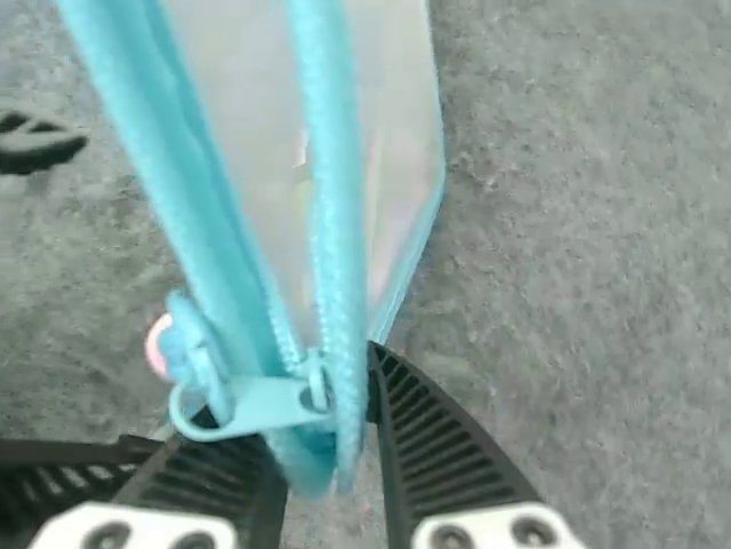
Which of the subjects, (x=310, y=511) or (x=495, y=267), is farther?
(x=495, y=267)

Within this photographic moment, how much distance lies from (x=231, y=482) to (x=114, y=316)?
17.8cm

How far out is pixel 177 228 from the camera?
0.232 ft

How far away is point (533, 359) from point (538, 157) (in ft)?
0.36

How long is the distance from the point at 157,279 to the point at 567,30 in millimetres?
257

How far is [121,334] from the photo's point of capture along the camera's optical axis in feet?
0.76

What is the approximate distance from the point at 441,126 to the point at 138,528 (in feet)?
0.79

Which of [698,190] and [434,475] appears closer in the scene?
[434,475]

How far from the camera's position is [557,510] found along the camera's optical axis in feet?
0.87

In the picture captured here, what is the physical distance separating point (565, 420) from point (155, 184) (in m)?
0.26

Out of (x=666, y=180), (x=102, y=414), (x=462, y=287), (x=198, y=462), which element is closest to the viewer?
(x=198, y=462)

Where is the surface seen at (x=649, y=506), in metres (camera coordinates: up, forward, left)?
(-0.124, 0.277, -0.146)

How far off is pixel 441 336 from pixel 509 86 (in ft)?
0.46

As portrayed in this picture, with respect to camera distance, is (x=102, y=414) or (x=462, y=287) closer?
(x=102, y=414)

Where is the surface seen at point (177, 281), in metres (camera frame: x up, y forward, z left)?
(-0.003, 0.236, 0.091)

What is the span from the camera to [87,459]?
0.10 m

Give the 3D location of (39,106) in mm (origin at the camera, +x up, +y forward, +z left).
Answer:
(75, 231, 151)

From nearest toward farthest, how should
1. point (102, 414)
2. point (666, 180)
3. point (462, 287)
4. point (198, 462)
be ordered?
point (198, 462) < point (102, 414) < point (462, 287) < point (666, 180)

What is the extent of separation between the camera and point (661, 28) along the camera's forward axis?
0.30m

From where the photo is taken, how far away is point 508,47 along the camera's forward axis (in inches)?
11.15

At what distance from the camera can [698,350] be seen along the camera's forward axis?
0.959 ft

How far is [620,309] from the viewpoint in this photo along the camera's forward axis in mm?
284

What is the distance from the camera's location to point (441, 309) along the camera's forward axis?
262mm
